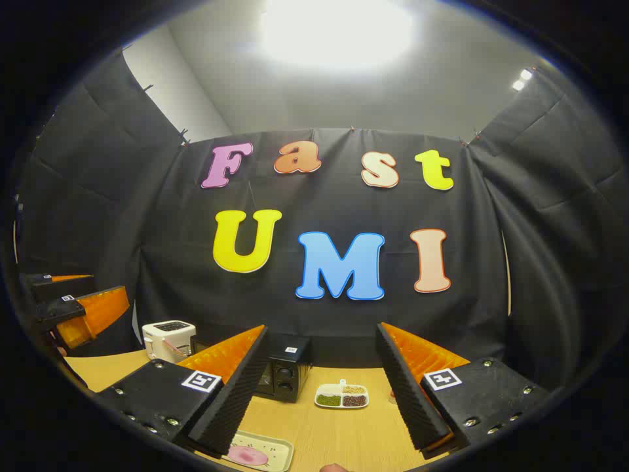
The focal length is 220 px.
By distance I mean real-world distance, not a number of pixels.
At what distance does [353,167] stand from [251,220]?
56.4cm

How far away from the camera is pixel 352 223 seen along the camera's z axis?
862 mm

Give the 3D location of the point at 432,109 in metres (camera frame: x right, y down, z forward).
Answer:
(1.445, -1.812, 1.854)

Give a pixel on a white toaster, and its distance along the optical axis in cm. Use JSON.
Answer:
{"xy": [168, 339], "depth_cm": 48.6}

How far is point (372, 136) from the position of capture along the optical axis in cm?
106.2

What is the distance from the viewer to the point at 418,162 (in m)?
0.97

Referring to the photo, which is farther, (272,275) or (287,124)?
(287,124)

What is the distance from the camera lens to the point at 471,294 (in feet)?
2.30

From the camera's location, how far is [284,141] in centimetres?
108.7

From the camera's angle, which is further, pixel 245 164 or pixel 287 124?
pixel 287 124

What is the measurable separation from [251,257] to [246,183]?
43.2 centimetres

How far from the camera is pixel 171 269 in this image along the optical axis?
0.86 m

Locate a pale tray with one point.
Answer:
(259, 452)

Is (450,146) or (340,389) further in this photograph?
(450,146)

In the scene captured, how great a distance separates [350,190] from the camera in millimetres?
921

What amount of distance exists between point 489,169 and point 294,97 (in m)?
2.49

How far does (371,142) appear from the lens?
104.1 centimetres

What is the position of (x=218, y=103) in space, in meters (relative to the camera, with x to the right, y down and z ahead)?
(-1.388, -2.147, 2.191)

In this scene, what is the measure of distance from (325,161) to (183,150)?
3.447ft

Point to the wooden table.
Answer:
[352,429]
